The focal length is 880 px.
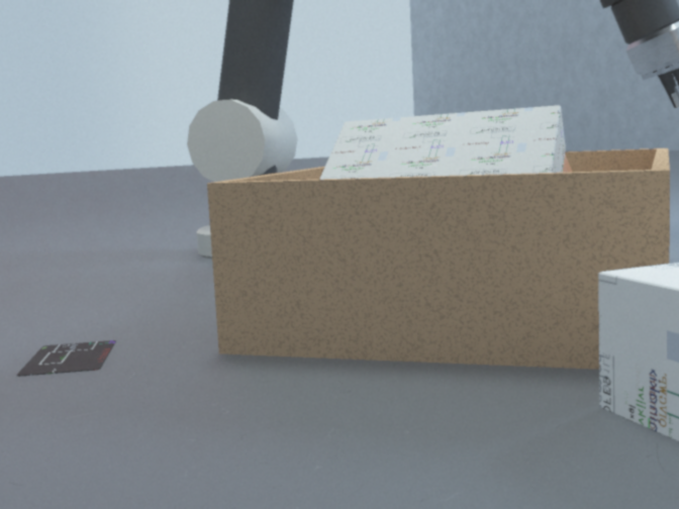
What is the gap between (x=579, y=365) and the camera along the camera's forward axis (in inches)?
21.17

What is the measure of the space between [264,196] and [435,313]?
139 millimetres

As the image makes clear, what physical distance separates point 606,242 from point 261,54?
66.6 cm

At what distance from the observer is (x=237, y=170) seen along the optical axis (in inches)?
43.09

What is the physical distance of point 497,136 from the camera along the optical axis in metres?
0.624

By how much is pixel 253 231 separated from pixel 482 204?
0.520 feet

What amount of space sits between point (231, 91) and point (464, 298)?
628 mm

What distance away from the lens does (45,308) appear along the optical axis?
83.6cm

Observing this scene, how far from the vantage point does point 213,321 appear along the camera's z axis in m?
0.736

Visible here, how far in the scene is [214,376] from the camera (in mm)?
566

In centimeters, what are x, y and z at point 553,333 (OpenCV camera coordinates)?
(13.2, 4.9, 54.1)

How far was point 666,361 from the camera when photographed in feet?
1.341

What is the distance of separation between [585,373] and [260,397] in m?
0.195

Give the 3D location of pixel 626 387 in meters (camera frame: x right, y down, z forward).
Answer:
(0.144, 0.067, 0.439)

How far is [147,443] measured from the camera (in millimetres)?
446

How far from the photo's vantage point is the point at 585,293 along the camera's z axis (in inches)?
20.88

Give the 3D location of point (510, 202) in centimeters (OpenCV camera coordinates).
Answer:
(10.5, -3.2, 53.8)
